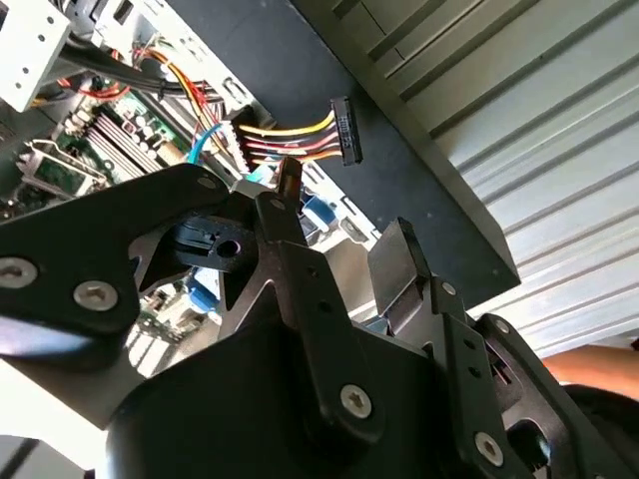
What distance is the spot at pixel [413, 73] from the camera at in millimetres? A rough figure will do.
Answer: approximately 304 millimetres
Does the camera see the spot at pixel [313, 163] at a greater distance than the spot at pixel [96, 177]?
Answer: no
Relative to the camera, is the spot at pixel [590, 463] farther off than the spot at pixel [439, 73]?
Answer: no
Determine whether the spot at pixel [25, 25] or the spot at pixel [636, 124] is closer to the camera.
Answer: the spot at pixel [25, 25]
